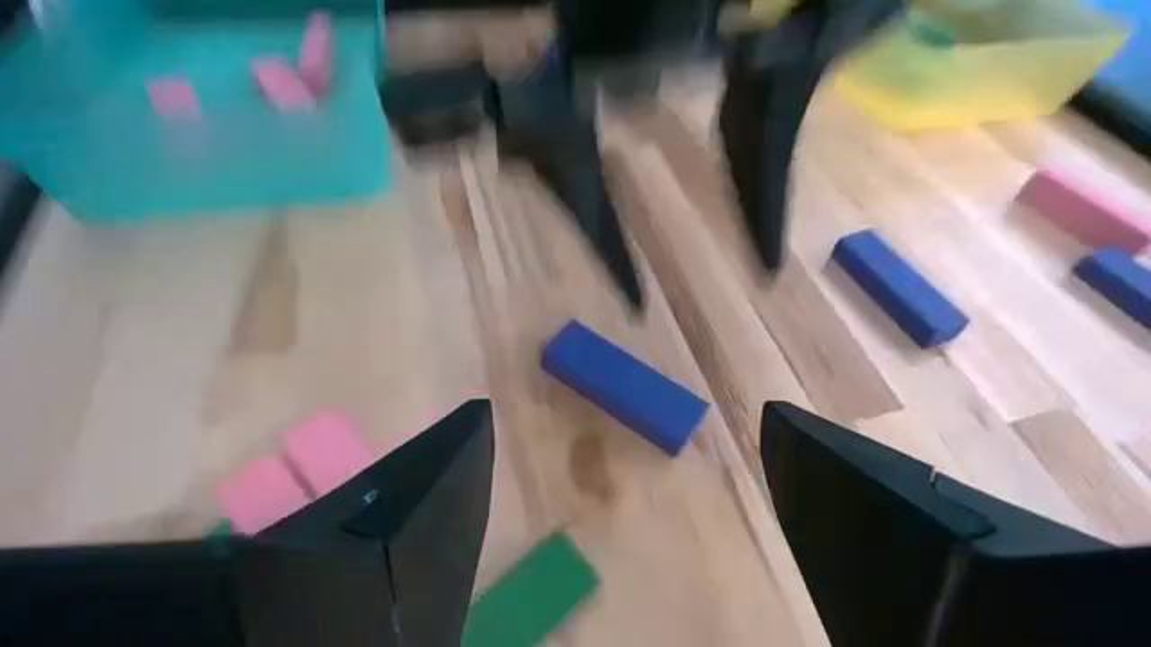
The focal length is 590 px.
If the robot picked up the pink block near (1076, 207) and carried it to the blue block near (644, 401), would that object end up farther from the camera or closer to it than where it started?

closer

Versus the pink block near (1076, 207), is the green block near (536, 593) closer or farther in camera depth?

closer

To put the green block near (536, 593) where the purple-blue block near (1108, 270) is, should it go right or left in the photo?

right

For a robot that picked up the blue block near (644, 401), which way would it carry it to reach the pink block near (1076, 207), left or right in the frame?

right

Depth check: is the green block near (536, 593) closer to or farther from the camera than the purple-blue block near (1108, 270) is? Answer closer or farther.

closer

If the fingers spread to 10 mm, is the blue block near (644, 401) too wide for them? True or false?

true

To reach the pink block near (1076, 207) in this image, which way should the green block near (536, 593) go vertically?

up

